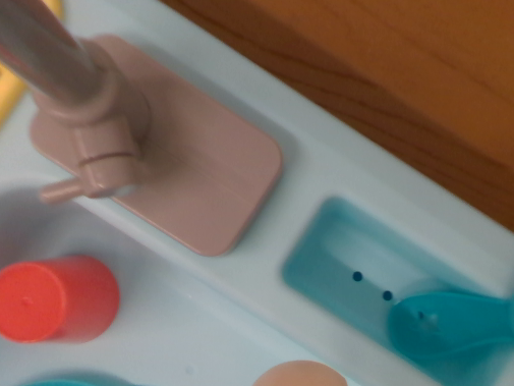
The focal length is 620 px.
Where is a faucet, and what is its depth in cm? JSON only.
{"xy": [77, 86], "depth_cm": 16.9}
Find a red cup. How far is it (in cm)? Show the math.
Location: (61, 299)
Edge pixels: (51, 259), (52, 340)
Apparent size = sqrt((52 - 51)^2 + (340 - 259)^2) = 81 px
Actual size ≈ 3.2 cm
Distance = focal length * actual size / apparent size = 620 * 3.2 / 81 = 24.5 cm
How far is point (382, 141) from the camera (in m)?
0.344
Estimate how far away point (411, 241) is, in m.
0.242
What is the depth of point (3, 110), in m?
0.234
